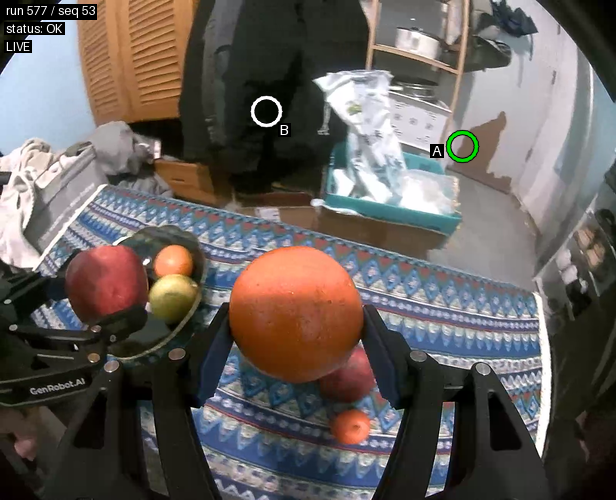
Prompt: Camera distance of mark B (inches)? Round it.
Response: 21 inches

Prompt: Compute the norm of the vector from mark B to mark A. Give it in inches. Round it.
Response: 56 inches

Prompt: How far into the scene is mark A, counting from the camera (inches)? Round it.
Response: 48 inches

